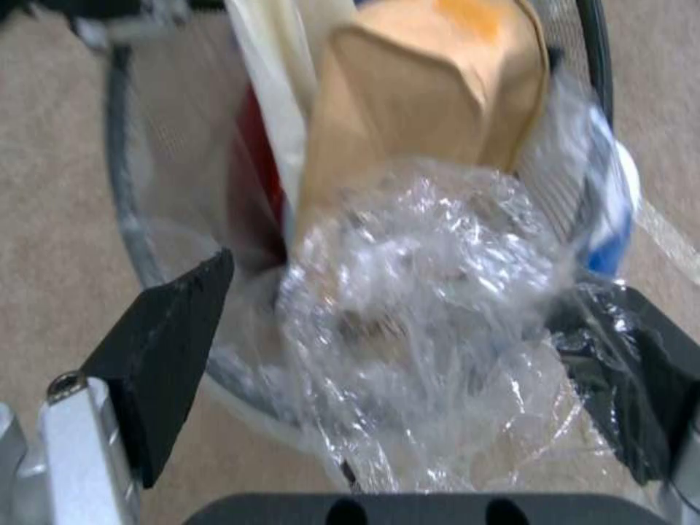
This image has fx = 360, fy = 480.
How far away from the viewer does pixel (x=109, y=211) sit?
It's roughly 567 millimeters from the lens.
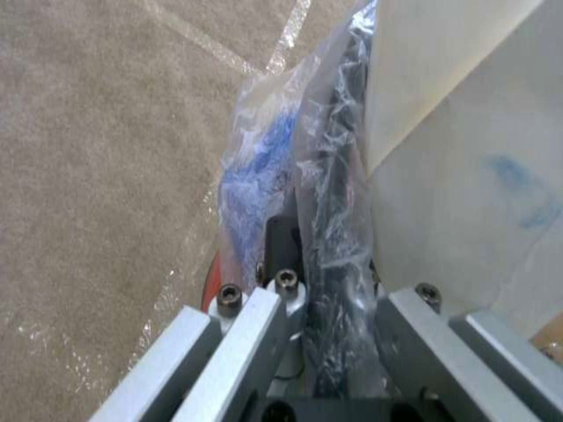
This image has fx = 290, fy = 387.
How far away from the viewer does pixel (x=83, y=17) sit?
It's roughly 596 millimeters from the lens.
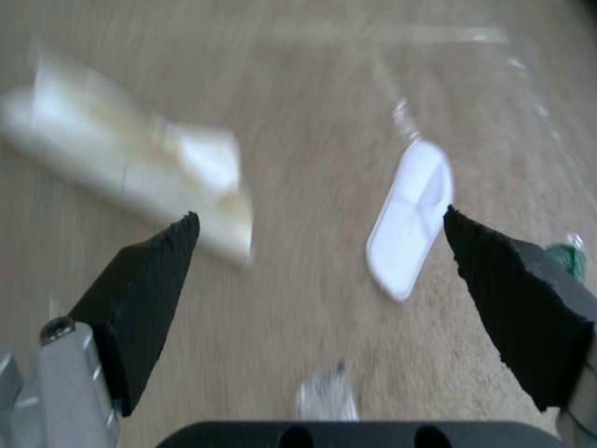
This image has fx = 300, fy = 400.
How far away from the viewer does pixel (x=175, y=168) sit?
It's roughly 324 millimeters from the lens.
